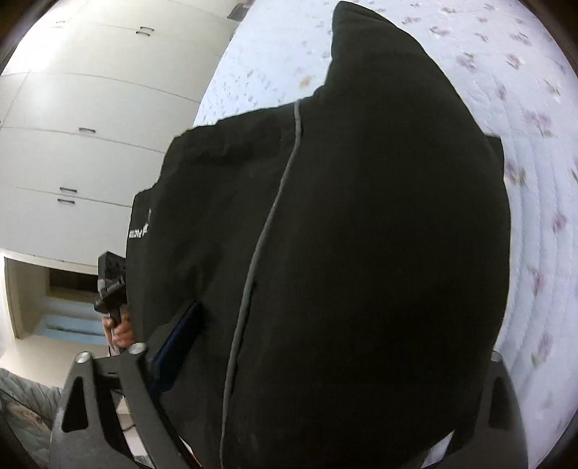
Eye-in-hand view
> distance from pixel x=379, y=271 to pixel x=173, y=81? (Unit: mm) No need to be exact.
1586
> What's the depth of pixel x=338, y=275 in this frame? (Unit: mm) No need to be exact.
77
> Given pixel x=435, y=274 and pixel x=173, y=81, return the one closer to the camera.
pixel x=435, y=274
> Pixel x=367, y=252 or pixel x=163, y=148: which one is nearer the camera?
pixel x=367, y=252
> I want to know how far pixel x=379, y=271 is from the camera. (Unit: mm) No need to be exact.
71
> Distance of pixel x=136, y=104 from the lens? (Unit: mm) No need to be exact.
893
